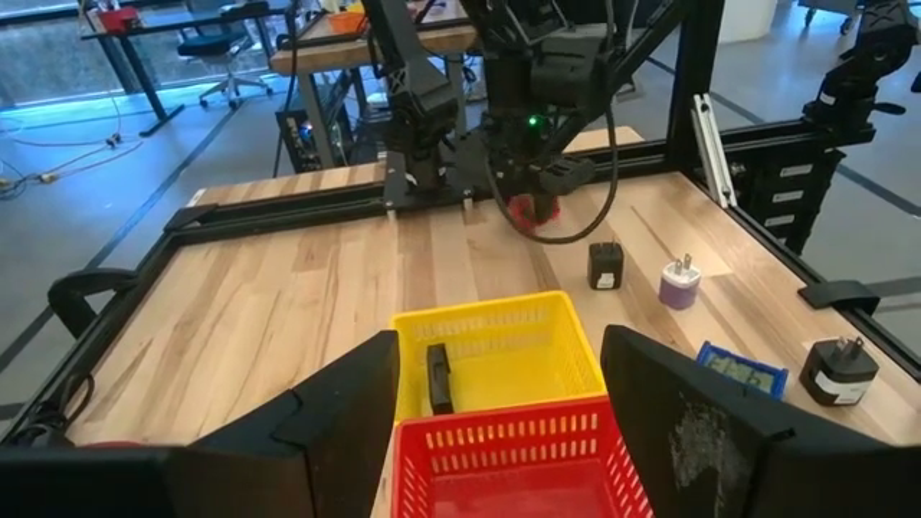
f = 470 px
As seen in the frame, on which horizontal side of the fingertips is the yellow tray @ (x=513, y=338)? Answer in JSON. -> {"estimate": "right"}
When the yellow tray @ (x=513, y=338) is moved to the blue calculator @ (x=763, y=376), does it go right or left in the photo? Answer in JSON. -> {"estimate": "right"}
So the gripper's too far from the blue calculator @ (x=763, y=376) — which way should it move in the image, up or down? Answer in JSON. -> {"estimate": "down"}
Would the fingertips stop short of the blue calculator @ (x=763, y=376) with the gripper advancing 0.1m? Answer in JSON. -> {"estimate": true}
